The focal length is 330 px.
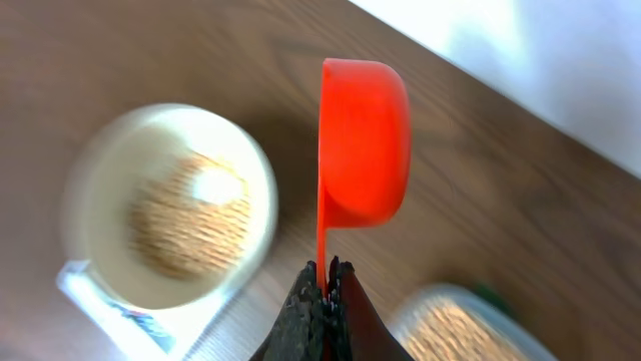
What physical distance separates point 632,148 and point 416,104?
0.698 feet

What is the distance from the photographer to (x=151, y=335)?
0.33 m

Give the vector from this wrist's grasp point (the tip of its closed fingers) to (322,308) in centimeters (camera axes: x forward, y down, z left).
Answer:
(-1.9, -0.5, -0.1)

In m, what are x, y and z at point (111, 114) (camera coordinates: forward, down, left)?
(0.400, -0.079, 0.255)

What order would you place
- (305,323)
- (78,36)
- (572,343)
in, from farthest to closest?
1. (78,36)
2. (572,343)
3. (305,323)

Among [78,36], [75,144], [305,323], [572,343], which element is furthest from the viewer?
[78,36]

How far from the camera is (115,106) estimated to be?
401 mm

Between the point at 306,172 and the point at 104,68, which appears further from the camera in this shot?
the point at 104,68

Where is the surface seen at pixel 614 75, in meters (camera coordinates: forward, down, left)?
(0.269, -0.086, -0.248)

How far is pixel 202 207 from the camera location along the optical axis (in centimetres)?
32.5

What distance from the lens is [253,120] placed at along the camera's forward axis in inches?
15.13

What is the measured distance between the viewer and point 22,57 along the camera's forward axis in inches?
16.81

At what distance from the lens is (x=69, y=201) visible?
383mm

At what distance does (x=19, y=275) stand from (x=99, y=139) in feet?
0.58

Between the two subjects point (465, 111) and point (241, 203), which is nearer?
point (241, 203)

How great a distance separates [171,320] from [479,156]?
36.7cm

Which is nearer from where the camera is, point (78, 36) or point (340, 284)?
point (340, 284)

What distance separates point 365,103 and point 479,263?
301mm

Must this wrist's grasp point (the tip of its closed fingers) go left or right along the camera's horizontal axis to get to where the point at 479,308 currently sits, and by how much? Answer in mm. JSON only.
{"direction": "right", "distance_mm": 133}

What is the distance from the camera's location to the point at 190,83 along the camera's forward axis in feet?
1.31

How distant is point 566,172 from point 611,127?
5.7 centimetres

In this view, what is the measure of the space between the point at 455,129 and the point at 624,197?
18.4 cm

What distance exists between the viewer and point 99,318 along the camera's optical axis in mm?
353

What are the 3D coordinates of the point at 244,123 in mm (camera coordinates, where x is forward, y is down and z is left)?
(385, -65, 86)

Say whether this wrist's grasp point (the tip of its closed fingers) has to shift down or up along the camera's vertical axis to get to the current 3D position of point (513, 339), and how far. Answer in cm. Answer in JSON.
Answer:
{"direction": "down", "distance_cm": 9.5}

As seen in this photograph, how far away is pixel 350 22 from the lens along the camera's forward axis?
1.314ft

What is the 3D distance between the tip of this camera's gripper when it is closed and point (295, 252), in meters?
0.26
